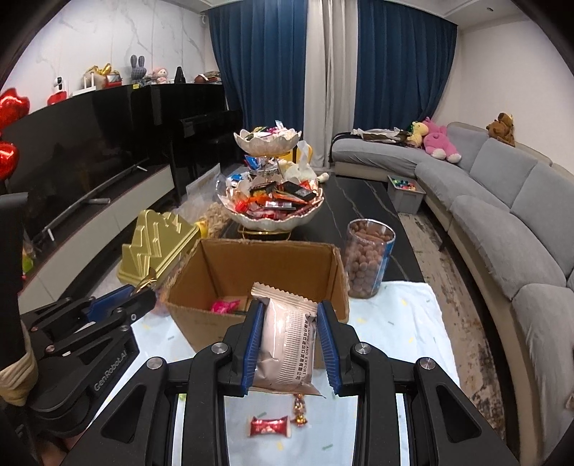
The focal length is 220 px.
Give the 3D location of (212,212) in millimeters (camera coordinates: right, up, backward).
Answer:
(-261, 115, -700)

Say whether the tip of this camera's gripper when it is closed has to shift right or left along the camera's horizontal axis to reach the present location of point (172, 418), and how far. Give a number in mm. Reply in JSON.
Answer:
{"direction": "left", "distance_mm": 40}

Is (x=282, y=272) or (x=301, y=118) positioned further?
(x=301, y=118)

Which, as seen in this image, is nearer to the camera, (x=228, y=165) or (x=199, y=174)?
(x=199, y=174)

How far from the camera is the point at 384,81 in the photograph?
5.885ft

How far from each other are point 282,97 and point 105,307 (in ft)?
8.656

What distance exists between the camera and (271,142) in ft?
1.733

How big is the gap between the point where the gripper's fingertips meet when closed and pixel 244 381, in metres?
0.069

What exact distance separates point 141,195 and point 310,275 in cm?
142.9

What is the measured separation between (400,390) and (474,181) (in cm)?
194.6

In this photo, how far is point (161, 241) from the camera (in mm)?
385

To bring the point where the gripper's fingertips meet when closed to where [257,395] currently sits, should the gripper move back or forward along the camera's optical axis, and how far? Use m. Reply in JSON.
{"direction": "forward", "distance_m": 0.157}

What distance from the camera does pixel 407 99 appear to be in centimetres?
187.7

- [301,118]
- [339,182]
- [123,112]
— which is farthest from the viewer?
[301,118]

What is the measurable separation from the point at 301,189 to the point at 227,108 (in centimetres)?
254.5

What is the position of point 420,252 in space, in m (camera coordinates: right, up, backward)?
(0.806, -0.033, -1.209)

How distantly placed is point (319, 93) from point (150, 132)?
178.6 centimetres

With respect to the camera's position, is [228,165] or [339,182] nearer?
[339,182]

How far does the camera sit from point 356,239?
387mm

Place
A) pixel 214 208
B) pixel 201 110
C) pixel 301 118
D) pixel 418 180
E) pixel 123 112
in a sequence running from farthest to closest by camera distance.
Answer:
pixel 301 118 → pixel 201 110 → pixel 418 180 → pixel 123 112 → pixel 214 208

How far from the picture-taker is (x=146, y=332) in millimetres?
358

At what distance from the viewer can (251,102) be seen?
218.2 cm

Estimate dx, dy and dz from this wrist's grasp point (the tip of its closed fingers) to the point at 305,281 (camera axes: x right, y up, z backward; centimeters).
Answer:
(2.5, -2.7, -26.7)

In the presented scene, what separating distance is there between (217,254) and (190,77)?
268.8 centimetres

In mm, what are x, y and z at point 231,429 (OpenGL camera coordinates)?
(-87, -271, -235)

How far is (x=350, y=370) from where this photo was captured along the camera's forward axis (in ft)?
0.218

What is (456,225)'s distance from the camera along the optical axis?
3.282 feet
